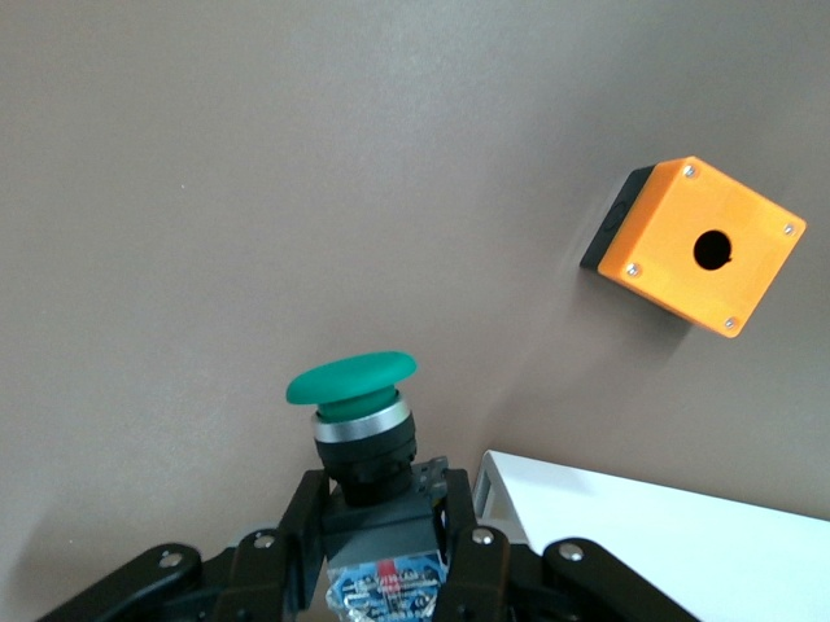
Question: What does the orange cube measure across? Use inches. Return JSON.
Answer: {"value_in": 3.8}

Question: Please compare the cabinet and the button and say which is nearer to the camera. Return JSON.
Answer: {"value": "button"}

